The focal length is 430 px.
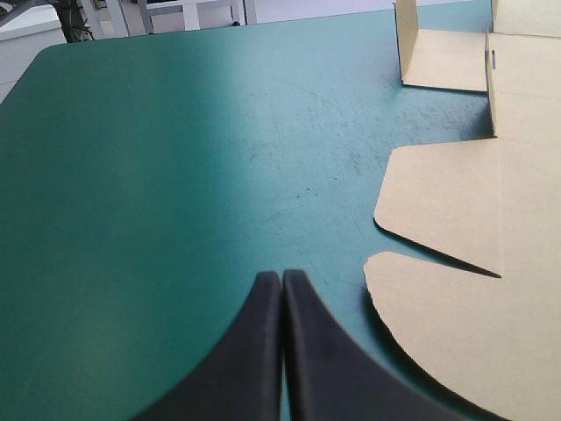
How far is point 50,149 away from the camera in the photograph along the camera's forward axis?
480mm

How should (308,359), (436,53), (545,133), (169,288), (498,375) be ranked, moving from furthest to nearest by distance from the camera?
(436,53) > (545,133) > (169,288) > (498,375) > (308,359)

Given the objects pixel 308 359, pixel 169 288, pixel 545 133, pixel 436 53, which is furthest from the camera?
pixel 436 53

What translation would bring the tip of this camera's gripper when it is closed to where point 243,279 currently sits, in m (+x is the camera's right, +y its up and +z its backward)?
(-0.027, -0.038, -0.212)

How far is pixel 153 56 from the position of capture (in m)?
0.649

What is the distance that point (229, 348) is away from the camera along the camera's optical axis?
80 millimetres

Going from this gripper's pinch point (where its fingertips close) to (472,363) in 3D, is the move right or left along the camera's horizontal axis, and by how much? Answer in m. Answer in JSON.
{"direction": "right", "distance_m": 0.120}

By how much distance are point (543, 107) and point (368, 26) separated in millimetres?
298

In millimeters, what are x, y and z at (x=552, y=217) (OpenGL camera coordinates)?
(226, -23, -360)

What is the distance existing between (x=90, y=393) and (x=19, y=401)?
1.76 inches

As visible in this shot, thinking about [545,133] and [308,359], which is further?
[545,133]

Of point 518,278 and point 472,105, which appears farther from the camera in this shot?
point 472,105

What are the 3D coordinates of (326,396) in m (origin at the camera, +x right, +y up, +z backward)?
(0.007, -0.030, -0.063)

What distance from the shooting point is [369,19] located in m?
0.702

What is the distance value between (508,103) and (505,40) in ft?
0.570

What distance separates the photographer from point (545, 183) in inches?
15.36

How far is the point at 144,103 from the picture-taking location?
0.547 m

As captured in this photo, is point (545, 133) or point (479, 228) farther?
point (545, 133)

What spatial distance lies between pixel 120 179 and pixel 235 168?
115 millimetres

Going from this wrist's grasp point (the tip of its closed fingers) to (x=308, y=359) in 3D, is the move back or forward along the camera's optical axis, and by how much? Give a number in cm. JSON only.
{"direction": "back", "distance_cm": 4.5}

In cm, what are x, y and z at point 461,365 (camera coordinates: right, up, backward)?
(11.4, -11.0, -27.2)

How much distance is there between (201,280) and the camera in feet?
1.097

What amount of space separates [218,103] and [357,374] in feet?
1.617

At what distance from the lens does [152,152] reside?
0.466 meters

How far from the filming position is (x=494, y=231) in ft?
1.158

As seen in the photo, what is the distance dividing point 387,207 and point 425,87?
8.85 inches

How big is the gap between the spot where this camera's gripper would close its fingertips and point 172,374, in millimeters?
195
